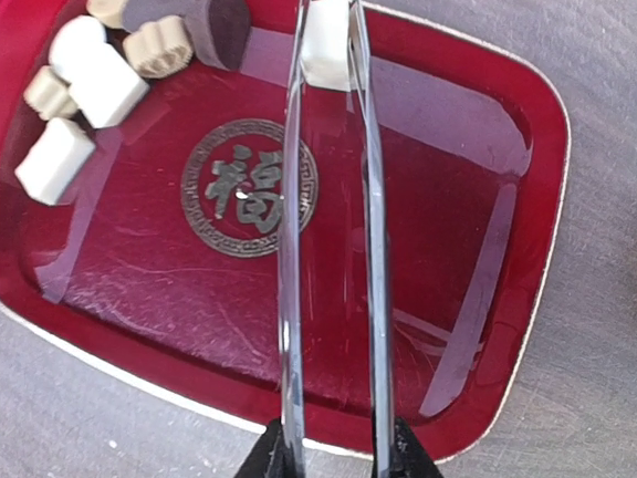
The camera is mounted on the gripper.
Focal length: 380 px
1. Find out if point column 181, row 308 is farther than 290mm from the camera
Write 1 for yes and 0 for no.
0
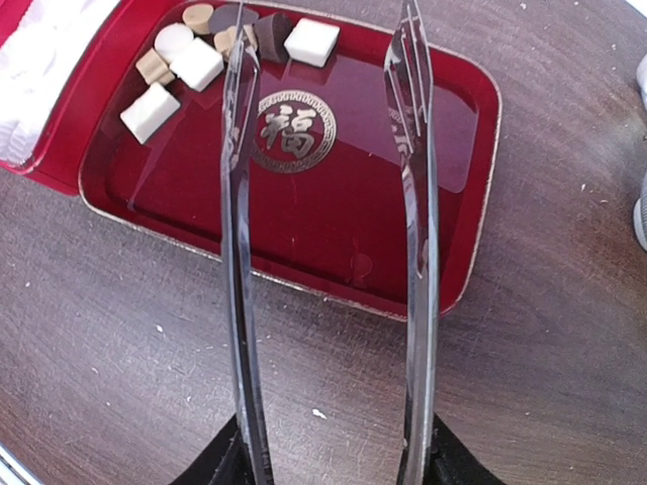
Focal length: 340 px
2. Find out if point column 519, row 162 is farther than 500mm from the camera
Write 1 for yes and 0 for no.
0
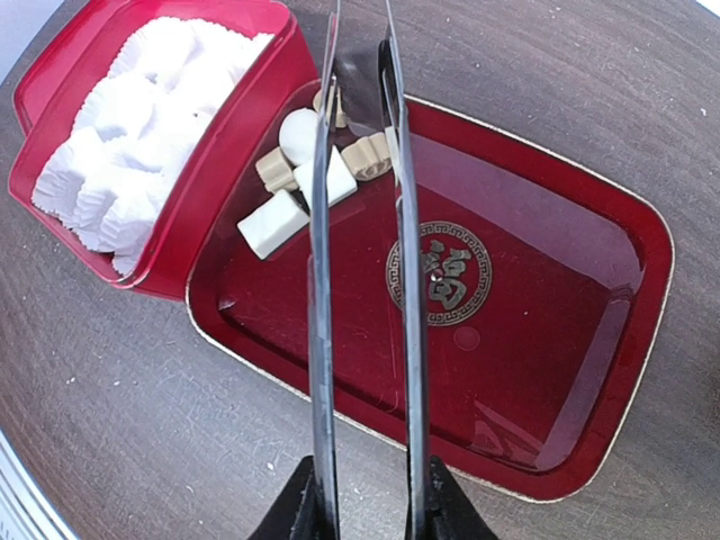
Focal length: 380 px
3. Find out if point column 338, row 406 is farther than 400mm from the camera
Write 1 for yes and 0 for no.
0
